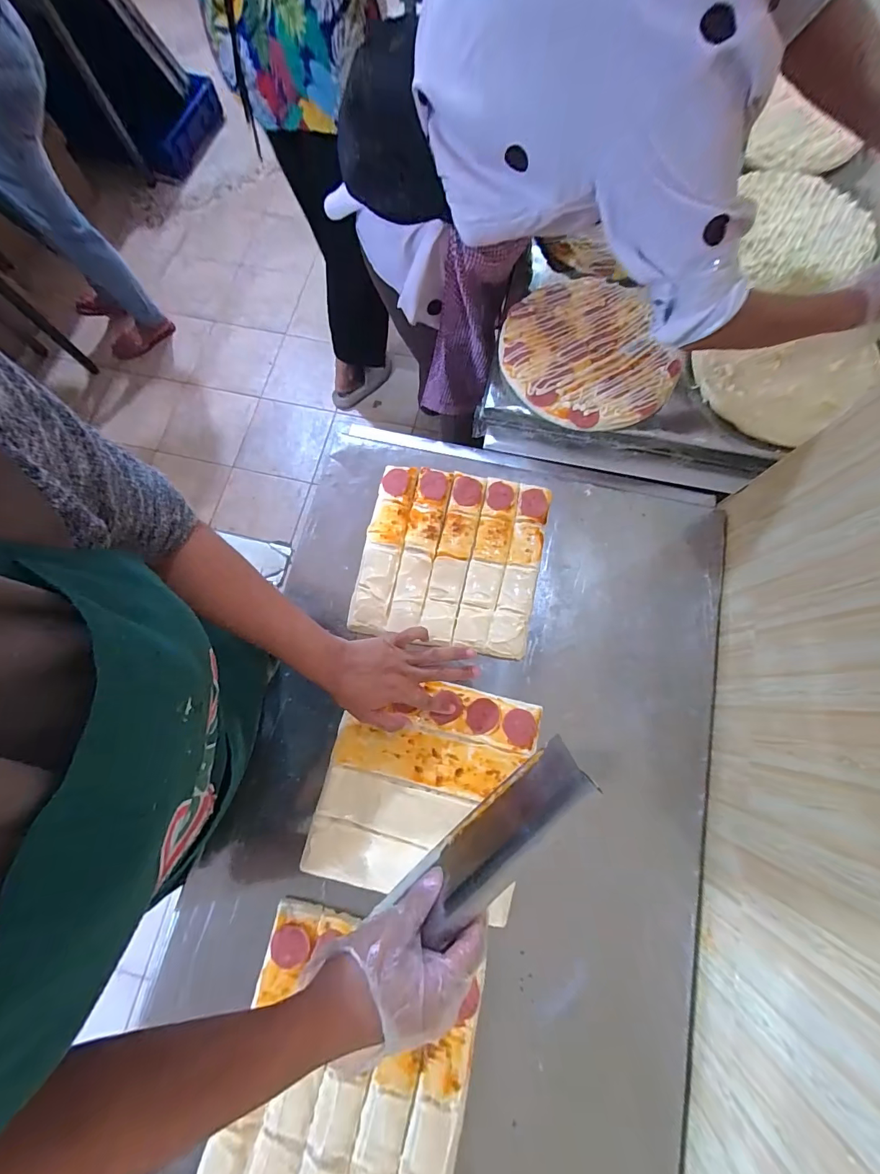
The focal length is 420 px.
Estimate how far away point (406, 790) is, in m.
0.517
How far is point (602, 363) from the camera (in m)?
0.664
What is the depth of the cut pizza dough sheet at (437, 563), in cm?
59.7
